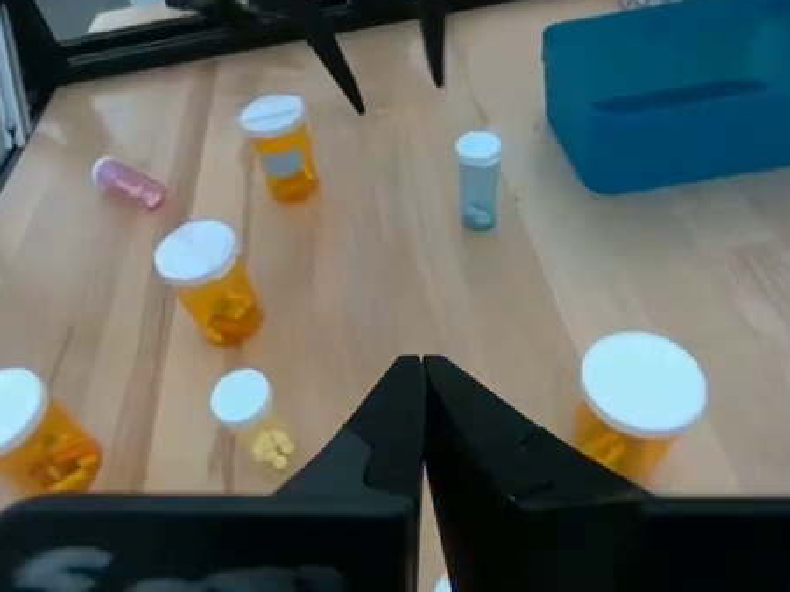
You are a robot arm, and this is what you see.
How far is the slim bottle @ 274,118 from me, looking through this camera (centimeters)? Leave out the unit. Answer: 38.1
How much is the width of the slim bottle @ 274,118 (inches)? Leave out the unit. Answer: 1.5
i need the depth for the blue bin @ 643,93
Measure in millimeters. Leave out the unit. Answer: 443
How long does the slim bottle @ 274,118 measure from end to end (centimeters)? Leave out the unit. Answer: 7.6
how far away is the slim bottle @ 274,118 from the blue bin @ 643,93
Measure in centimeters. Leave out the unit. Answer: 28.9
